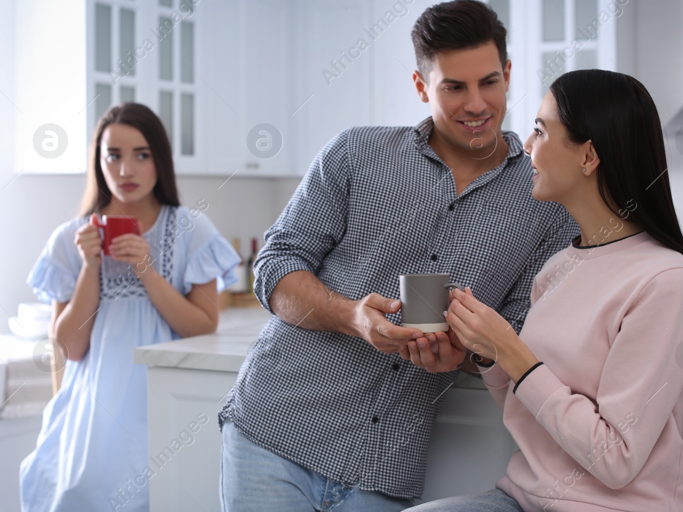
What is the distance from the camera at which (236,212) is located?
154 inches

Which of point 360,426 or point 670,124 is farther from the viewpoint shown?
point 670,124

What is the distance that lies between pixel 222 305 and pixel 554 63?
1.89 m

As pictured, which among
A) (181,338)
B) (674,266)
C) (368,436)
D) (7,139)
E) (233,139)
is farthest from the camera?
(233,139)

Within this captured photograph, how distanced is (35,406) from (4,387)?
0.14m

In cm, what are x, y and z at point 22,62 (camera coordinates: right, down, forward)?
(-117, -71, 278)

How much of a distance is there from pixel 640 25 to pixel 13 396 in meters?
2.79

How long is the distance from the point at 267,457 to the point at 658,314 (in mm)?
701

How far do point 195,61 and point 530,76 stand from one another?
1.46 meters

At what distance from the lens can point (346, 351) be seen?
52.3 inches

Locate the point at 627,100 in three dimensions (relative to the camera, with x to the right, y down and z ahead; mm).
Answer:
(412, -224, 1057)

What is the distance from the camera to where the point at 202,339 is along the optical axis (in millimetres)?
1848

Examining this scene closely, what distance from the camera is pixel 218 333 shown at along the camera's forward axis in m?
2.02

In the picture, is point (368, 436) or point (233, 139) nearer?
point (368, 436)

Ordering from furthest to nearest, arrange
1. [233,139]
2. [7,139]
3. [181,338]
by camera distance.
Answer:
[233,139] > [7,139] > [181,338]

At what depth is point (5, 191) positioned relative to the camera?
9.27 ft

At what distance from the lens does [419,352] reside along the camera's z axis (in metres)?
1.14

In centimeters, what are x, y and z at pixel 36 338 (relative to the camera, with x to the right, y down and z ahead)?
(-108, 29, 269)

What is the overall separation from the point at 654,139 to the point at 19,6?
2.48m

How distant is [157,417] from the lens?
1.70 meters

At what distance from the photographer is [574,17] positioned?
3199mm

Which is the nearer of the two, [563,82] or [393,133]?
[563,82]

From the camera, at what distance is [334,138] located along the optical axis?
143 cm
